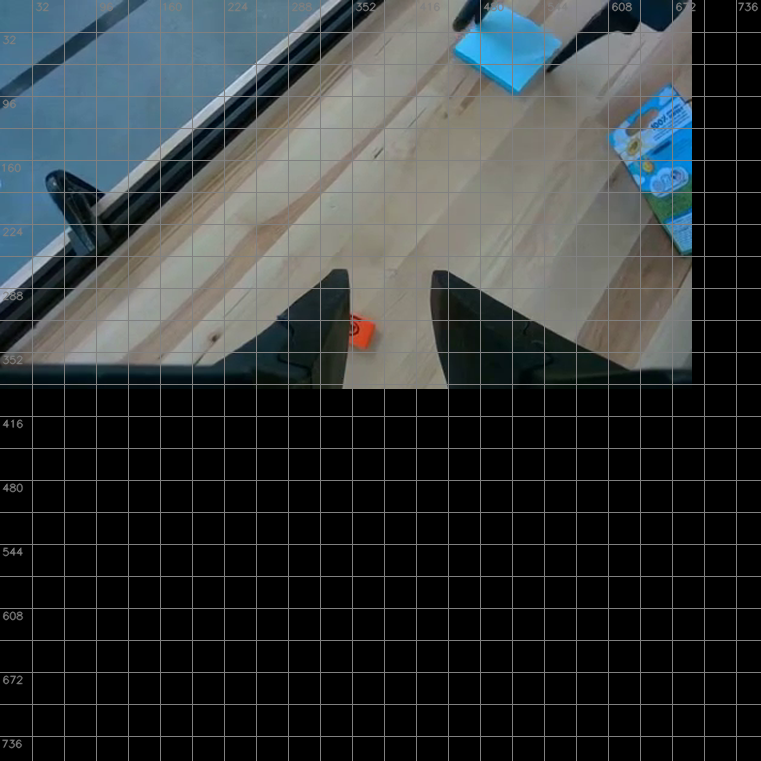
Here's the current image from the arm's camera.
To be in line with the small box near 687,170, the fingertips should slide 235 mm right.
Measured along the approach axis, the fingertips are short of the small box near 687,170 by 193 mm.
